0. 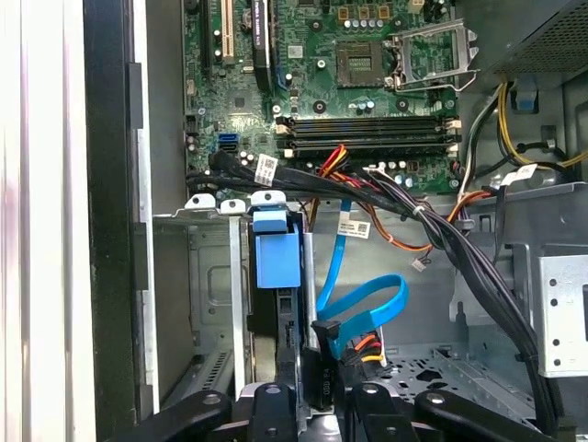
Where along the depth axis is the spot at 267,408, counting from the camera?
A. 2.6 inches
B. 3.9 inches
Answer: B
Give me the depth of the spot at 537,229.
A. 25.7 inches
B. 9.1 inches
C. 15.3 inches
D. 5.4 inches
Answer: B
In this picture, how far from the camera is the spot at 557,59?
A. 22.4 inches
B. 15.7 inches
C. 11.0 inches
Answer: C
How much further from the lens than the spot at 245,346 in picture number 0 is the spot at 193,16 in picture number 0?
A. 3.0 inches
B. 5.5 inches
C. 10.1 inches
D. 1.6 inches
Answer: B
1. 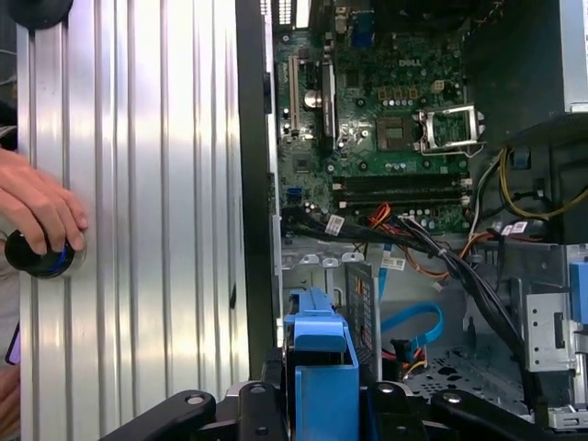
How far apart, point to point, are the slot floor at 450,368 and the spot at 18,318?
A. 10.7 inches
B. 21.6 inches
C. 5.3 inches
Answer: B
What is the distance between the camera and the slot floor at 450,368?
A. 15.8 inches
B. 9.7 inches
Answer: A
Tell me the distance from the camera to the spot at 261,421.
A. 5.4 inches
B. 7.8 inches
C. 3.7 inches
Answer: C
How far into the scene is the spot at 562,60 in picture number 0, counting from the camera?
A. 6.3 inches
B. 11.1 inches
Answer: B
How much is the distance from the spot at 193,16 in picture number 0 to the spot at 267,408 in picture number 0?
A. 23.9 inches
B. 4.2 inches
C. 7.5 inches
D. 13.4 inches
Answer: D
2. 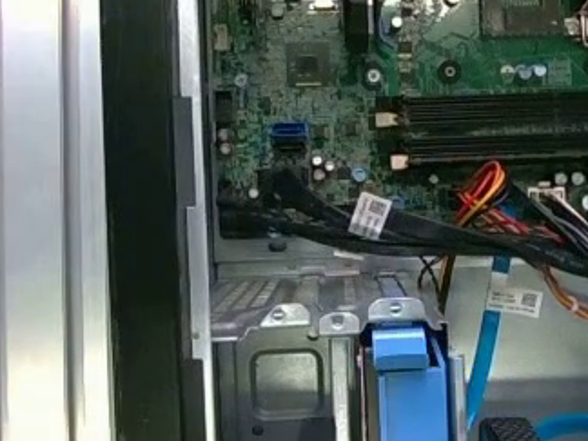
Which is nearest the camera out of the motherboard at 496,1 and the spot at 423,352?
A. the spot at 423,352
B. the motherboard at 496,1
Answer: A
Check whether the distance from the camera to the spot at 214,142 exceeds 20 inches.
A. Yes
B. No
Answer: B
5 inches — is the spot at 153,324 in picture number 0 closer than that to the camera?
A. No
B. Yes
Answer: A
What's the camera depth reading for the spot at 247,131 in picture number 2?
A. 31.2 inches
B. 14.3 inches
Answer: B
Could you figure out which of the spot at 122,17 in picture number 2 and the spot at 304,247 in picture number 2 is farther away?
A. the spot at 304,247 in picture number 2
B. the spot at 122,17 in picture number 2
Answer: A
